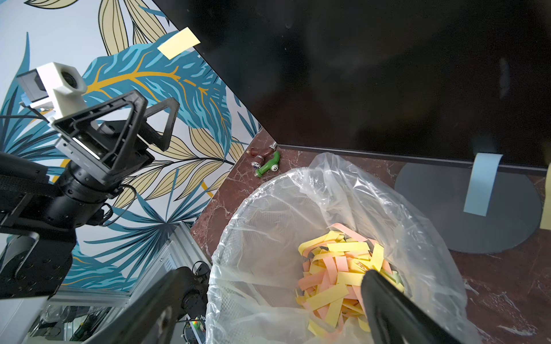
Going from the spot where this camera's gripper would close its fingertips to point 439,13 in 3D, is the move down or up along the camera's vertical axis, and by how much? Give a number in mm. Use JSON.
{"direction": "up", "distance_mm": 147}

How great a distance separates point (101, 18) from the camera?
1.408 ft

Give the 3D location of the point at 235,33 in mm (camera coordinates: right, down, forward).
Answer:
(-37, -133, 203)

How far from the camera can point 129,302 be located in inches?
26.75

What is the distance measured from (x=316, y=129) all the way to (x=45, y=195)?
1.198 ft

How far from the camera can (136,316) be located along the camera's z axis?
66 mm

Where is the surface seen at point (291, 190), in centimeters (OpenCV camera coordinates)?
(2.9, 2.8, 26.8)

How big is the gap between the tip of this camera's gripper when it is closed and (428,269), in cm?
13.1

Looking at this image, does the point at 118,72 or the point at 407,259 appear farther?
the point at 118,72

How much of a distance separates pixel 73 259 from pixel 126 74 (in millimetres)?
506

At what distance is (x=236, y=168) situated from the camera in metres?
0.728

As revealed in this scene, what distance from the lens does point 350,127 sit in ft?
0.888

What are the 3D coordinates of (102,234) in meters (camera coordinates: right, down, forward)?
(-0.501, 0.182, 0.575)

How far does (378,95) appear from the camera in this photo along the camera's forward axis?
203mm

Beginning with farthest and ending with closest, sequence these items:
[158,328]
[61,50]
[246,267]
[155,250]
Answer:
[155,250] > [61,50] > [246,267] > [158,328]

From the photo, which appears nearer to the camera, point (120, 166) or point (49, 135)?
point (120, 166)

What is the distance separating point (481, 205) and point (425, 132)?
0.110 m

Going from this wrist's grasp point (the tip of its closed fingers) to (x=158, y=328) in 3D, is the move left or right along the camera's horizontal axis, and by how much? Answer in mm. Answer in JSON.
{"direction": "left", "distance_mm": 47}

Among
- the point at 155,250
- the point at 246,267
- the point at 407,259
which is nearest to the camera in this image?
the point at 407,259

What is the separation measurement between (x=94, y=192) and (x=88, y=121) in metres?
0.098

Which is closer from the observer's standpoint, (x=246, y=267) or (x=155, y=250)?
(x=246, y=267)

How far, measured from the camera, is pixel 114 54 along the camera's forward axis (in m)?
0.462

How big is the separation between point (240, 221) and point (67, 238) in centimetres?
22.0

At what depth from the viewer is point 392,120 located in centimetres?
22.8

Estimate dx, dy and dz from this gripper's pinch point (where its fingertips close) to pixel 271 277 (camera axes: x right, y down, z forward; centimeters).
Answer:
(0.1, 11.4, 21.9)

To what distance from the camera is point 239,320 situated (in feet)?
0.732

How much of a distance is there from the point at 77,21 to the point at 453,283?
704 mm
